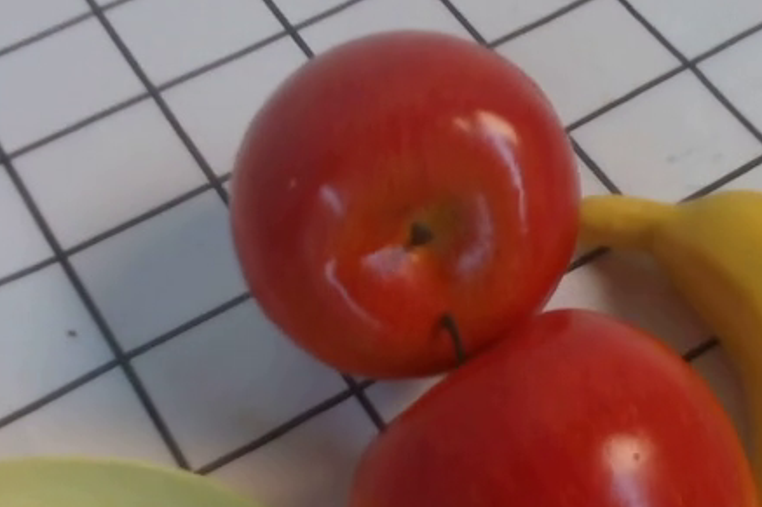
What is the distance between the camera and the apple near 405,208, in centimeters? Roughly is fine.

About 20 cm.

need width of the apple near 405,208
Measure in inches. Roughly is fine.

About 3 in.

